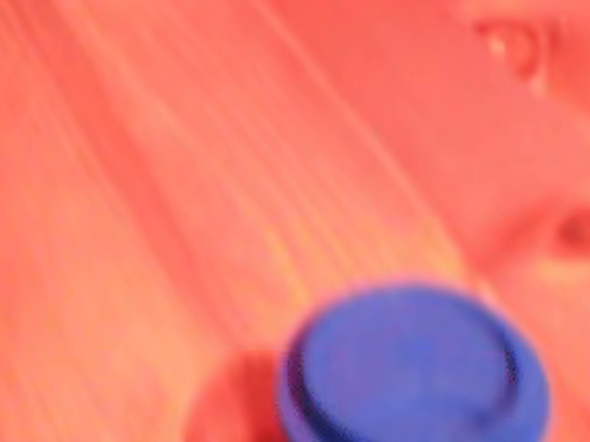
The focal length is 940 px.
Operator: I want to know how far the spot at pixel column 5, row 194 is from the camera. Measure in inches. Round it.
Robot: It's about 8 in away.
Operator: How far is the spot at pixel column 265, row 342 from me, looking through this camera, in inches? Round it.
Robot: It's 7 in away.
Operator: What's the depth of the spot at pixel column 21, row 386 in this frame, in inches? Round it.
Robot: That's 7 in.
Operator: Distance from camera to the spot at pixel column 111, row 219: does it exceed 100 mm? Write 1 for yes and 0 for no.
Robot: 1
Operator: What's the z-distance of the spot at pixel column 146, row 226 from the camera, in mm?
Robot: I'd estimate 197 mm.
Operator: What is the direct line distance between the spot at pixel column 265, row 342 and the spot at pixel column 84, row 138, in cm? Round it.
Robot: Somewhere around 7 cm.
